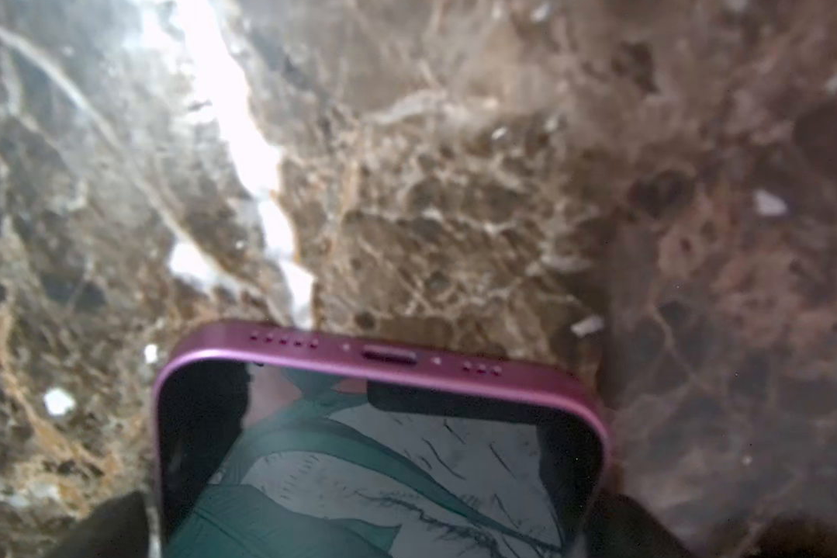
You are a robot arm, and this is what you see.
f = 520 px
Is the pointing axis of your fingers within 5 cm of the port at pixel (384, 353)? Reply YES or NO. YES.
Estimate how far from the lens the port at pixel (384, 353) is. Give it in cm. A rough figure will do. 8 cm.
